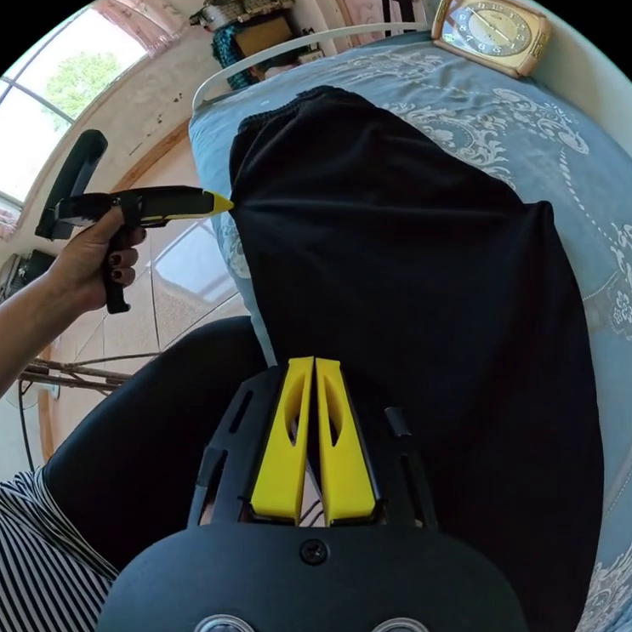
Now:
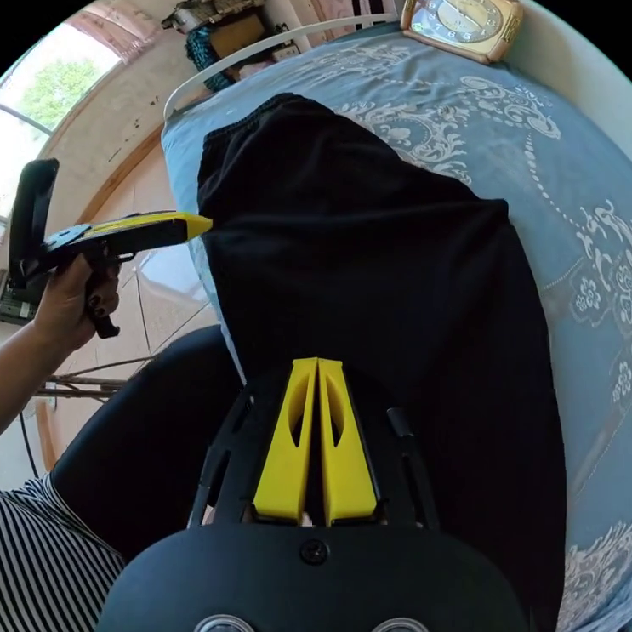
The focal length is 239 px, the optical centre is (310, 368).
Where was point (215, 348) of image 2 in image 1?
[241, 334]
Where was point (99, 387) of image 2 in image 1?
[105, 379]
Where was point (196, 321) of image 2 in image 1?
[212, 316]
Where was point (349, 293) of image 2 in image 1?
[400, 286]
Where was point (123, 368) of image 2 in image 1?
[131, 362]
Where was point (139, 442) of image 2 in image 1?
[144, 440]
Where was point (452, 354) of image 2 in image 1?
[510, 358]
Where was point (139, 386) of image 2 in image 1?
[146, 379]
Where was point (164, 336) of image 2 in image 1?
[175, 333]
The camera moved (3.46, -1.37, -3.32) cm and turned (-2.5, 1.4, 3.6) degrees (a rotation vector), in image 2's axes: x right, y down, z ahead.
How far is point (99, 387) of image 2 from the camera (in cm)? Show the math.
Match in image 1: (105, 379)
Lens distortion: too large to triangulate
Depth by eye ≈ 99.0 cm
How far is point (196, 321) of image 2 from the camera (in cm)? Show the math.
Match in image 1: (212, 316)
Lens distortion: too large to triangulate
Depth by eye ≈ 108.6 cm
